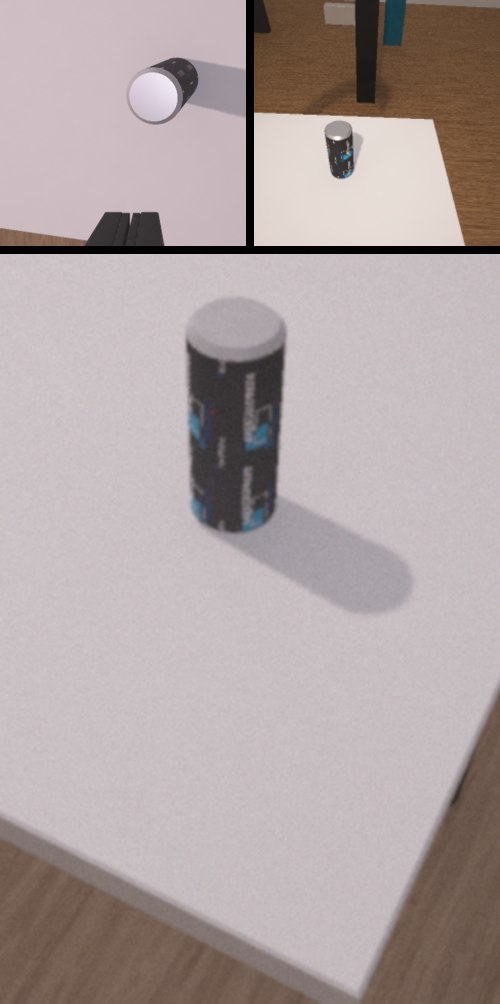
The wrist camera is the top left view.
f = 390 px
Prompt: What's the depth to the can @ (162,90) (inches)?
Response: 14.0 inches

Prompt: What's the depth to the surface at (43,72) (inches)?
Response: 21.0 inches

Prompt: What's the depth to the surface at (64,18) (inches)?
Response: 20.0 inches

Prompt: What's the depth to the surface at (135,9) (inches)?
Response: 18.8 inches

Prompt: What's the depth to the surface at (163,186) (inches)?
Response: 20.5 inches

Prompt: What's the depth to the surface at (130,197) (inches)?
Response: 21.2 inches

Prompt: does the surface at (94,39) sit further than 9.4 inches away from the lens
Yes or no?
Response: Yes

